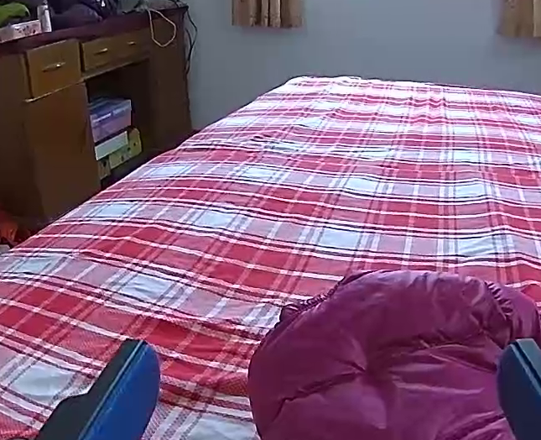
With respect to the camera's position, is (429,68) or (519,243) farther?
(429,68)

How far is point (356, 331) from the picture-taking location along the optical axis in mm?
285

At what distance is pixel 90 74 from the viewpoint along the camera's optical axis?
6.169 ft

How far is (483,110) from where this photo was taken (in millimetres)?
1144

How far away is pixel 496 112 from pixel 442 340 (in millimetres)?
1009

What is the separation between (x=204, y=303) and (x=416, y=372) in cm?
24.9

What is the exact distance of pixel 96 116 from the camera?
2002 millimetres

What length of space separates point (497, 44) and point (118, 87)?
65.42 inches

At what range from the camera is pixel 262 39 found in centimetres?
227.0

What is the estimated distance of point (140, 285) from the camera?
0.496 meters

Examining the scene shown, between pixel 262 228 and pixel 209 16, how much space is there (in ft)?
6.439

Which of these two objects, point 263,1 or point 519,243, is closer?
point 519,243

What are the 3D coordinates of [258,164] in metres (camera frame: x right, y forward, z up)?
(-0.019, 0.812, 0.087)

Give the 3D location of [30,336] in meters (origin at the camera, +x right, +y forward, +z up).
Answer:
(-0.215, 0.417, -0.103)

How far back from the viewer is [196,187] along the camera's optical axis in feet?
2.385

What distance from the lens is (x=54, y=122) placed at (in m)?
1.686

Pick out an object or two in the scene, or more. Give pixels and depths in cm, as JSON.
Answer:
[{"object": "wooden desk", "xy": [61, 115], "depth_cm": 171.4}, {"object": "bed", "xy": [488, 181], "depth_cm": 73.0}]

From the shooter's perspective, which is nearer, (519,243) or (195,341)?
(195,341)
